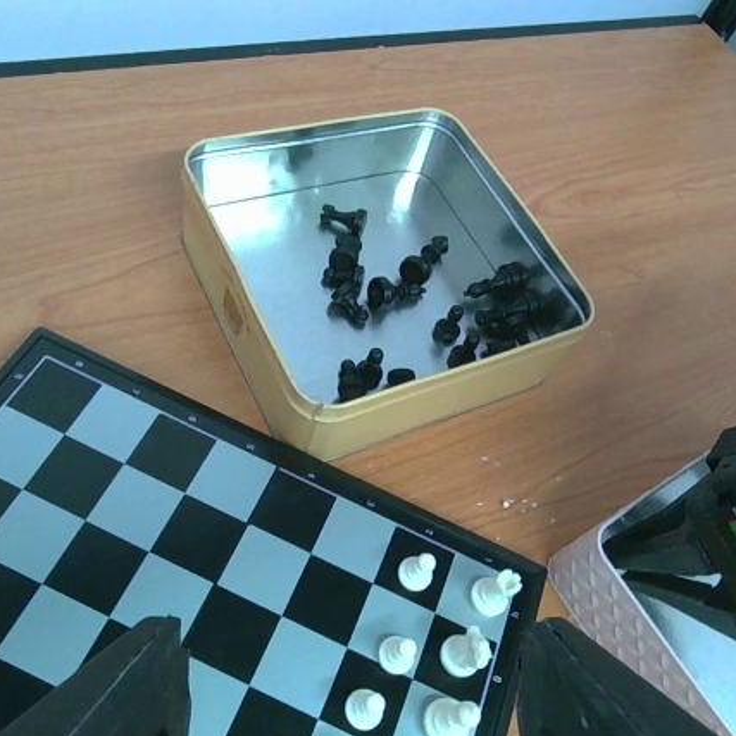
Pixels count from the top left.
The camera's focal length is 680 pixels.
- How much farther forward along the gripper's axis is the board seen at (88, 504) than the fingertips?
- 18.4 cm
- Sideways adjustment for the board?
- Left: 11.9 cm
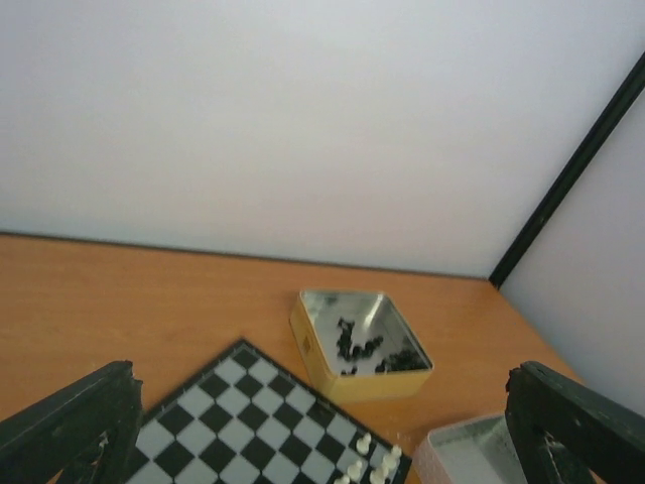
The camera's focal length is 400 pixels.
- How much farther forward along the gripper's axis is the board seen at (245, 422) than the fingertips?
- 26.2 cm
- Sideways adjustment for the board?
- Left: 9.3 cm
